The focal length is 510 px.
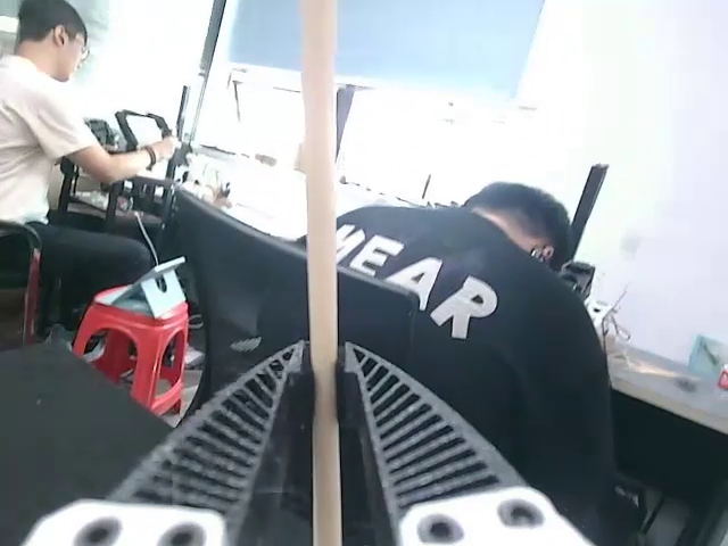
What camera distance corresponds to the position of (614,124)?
1.734 metres

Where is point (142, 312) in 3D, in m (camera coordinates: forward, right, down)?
(1.054, -0.480, 0.079)

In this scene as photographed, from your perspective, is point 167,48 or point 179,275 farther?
point 167,48

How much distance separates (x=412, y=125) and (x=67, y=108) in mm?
1242

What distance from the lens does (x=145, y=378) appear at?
1.023 m

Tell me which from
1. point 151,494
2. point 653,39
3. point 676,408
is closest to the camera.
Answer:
point 151,494

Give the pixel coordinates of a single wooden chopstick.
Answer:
[321, 171]

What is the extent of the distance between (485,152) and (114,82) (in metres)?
1.433

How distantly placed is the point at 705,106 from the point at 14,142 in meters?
1.912

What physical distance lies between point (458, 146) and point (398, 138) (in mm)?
252

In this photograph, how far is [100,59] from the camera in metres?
1.922

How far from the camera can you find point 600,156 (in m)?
1.752

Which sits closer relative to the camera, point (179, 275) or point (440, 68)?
point (179, 275)

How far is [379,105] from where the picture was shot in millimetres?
2082

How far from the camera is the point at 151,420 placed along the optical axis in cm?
48.5

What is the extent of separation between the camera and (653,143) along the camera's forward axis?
5.557 ft

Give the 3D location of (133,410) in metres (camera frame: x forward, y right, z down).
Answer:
(0.490, -0.232, 0.130)

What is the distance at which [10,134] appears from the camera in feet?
3.503
